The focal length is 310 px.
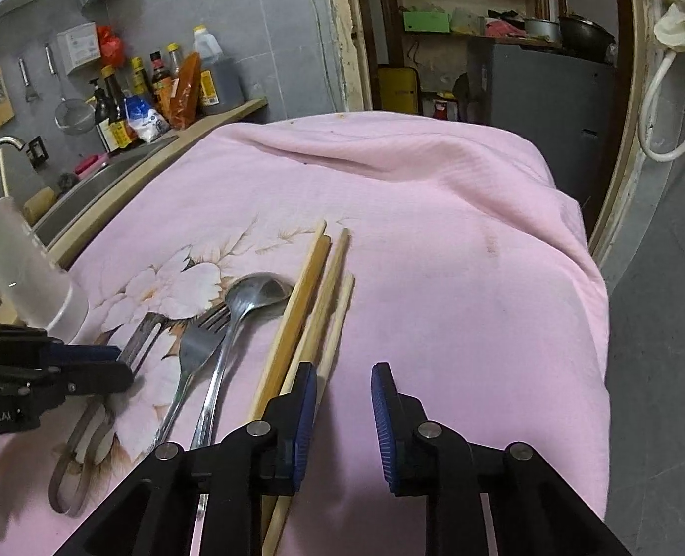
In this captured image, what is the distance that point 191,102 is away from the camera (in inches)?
22.76

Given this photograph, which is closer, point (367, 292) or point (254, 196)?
point (367, 292)

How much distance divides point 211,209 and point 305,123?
16.9 cm

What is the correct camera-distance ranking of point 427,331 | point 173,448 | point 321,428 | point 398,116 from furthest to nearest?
point 398,116 > point 427,331 > point 321,428 > point 173,448

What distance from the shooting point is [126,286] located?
0.207 metres

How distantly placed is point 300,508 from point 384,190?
8.62 inches

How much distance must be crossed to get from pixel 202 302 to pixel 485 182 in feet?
0.685

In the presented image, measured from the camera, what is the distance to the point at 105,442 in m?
0.112

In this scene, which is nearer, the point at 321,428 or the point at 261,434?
the point at 261,434

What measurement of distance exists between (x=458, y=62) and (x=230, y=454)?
1.986m

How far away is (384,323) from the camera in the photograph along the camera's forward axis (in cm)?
15.0

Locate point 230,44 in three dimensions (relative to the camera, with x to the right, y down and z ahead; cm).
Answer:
(-27.6, -59.3, 56.0)

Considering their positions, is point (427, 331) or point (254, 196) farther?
point (254, 196)

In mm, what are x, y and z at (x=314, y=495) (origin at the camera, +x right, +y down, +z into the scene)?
(-11, 84, 96)

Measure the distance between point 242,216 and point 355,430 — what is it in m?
0.189

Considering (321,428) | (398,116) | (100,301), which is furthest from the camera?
(398,116)

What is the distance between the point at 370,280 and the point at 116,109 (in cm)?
84.4

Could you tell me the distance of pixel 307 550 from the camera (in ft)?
0.258

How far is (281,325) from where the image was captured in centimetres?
15.6

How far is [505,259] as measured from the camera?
16.0 cm

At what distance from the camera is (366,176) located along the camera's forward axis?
0.251m

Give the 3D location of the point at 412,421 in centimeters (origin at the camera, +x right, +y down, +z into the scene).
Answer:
(2.1, 4.3, 8.3)

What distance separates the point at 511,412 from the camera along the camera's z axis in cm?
10.2
